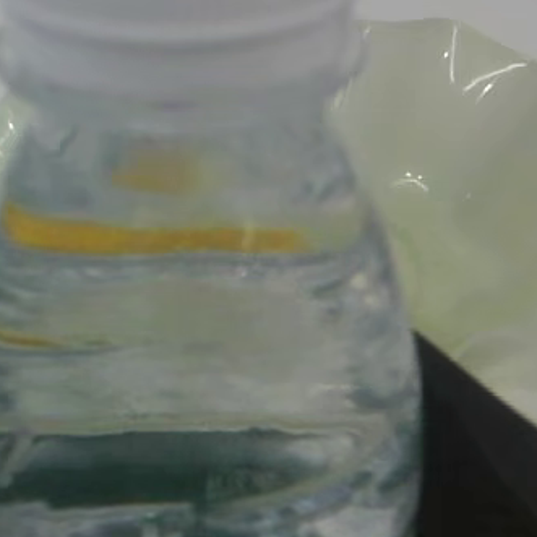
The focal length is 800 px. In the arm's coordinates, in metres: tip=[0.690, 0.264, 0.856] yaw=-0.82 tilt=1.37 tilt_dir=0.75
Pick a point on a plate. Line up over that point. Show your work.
Plate: pixel (529, 203)
Spot straight below the gripper: below the image
Error right in the image: about 0.120 m
Error up in the image: about 0.139 m
Image right, in the arm's axes = (cos(yaw), sin(yaw)) = (cos(-0.82), sin(-0.82)) = (0.682, -0.731)
Image up, in the arm's axes = (-sin(yaw), cos(yaw)) = (0.731, 0.682)
Move = error right * image right + error up * image up = 0.120 * (0.682, -0.731) + 0.139 * (0.731, 0.682) = (0.183, 0.007) m
Goal = tip + move = (0.690, 0.264) + (0.183, 0.007) = (0.873, 0.271) m
Length of the move = sqrt(0.183^2 + 0.007^2) = 0.183 m
Lined up before moving (within 0.02 m)? 0.183 >= 0.02, so no
